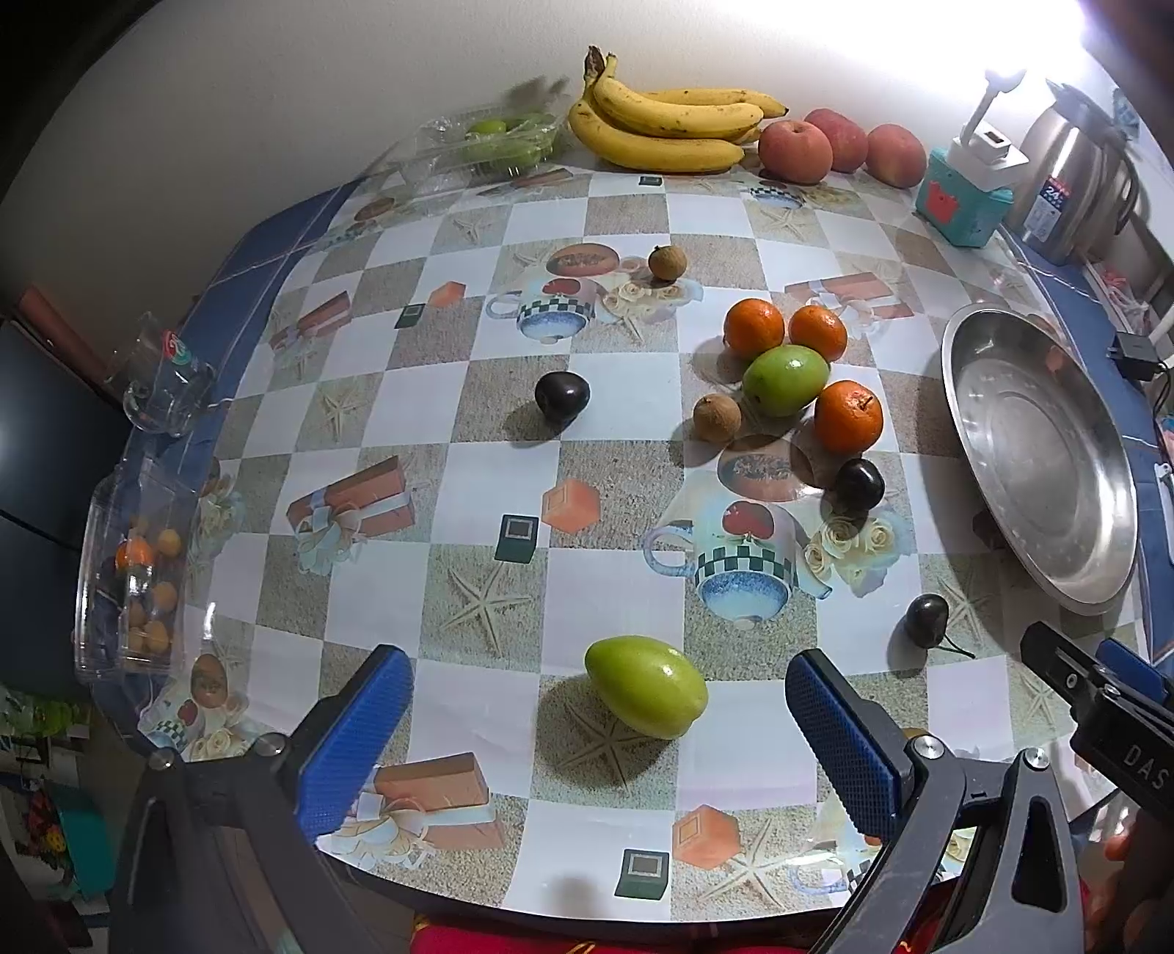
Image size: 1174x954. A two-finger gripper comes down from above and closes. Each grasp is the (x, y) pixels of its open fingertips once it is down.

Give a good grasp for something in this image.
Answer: [[704, 387], [724, 469]]

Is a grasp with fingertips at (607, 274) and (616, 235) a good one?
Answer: No

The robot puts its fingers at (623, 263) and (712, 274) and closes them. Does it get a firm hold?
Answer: Yes

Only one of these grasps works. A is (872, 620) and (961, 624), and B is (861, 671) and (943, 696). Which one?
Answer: A

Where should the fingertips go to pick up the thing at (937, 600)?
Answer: [[914, 578], [925, 669]]

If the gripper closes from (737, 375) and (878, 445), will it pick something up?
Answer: Yes

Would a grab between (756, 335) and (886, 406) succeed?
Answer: No

